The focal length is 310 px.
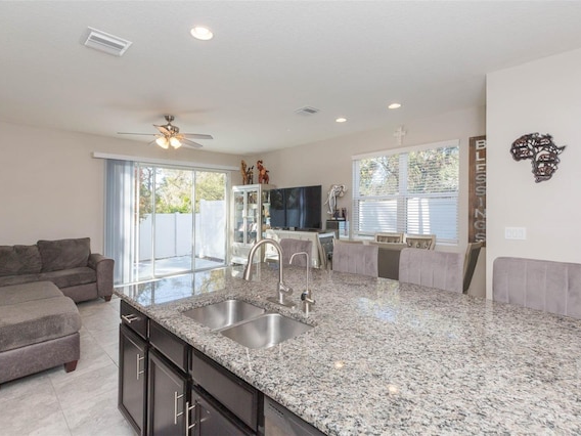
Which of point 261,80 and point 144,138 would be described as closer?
point 261,80

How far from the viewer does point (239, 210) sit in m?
7.13

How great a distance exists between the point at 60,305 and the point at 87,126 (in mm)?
3137

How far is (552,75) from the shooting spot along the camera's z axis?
2637 mm

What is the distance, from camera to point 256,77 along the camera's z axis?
3.04 metres

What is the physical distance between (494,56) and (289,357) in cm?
301

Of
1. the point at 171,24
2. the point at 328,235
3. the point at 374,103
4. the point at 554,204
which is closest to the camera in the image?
the point at 171,24

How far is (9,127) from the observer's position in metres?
4.70

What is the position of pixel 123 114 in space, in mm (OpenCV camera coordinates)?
(-2237, -1392, 4209)

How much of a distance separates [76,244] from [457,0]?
18.2 ft

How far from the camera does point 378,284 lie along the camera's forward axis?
2.05 meters

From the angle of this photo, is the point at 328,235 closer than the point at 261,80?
No

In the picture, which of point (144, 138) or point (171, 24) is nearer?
point (171, 24)

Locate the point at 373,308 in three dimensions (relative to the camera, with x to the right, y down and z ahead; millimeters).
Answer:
(424, 459, 1546)

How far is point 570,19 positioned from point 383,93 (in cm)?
161

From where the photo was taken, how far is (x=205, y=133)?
522 centimetres

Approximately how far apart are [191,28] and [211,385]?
2309mm

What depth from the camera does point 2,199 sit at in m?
4.66

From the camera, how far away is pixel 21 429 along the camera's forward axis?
2052mm

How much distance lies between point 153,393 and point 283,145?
5.28 metres

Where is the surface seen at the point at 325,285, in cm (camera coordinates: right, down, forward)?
(23, 44, 202)

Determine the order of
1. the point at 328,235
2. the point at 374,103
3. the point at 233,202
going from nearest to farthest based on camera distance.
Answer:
the point at 374,103, the point at 328,235, the point at 233,202

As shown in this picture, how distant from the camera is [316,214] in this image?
5573 millimetres
